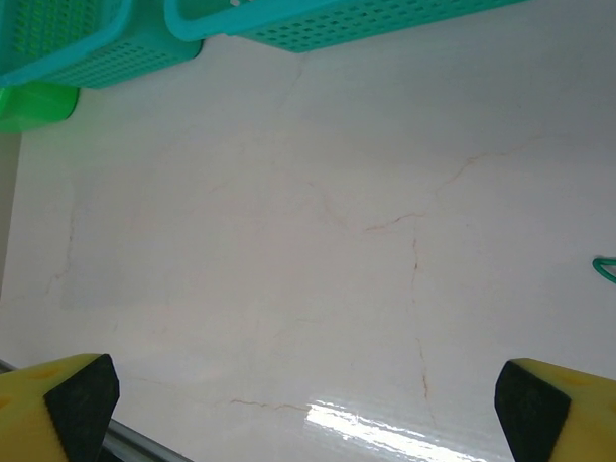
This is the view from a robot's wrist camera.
Which is at less depth: the spot at pixel 207,414 or the spot at pixel 365,161? Tell me briefly.
Going with the spot at pixel 365,161.
Which is at less depth: the bare bench at 282,243 or the spot at pixel 425,308? Tell me briefly.
Going with the spot at pixel 425,308.
What's the as-the-crow-flies distance from the spot at pixel 456,304 to the bare bench at 282,243 in centimetres? Tell me briefly.
roughly 14.2 cm
How far does the spot at pixel 466,339 lie from the point of view of this shot in centimetres? Tell me briefly.
About 24.3 cm from the camera.
does the spot at pixel 553,35 sit further than 10 cm away from the lens
yes
How far away from the viewer does the spot at pixel 456,304 sit in centimetres? Tell me briefly.
Estimated at 24.8 cm.
